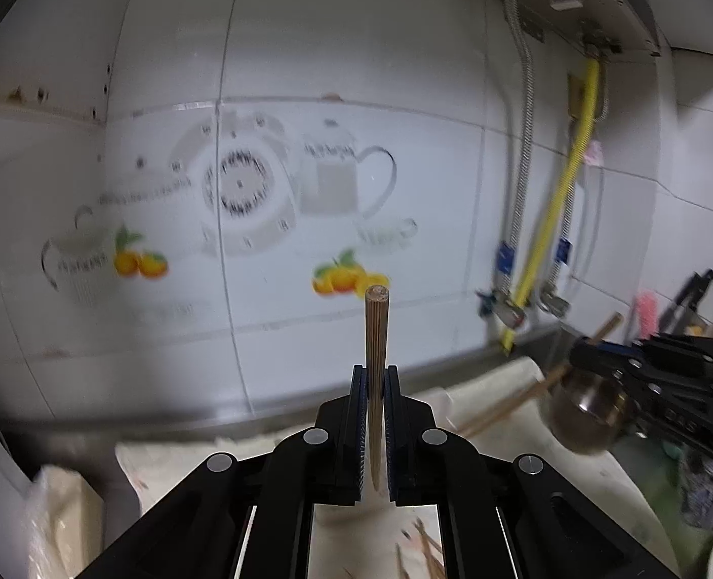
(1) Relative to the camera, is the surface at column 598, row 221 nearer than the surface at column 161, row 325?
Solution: No.
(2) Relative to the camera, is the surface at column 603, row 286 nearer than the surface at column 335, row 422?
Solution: No.
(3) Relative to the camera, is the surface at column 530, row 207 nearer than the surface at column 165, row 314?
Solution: No.
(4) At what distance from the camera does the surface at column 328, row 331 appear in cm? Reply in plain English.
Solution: The surface at column 328, row 331 lies at roughly 38.9 centimetres from the camera.
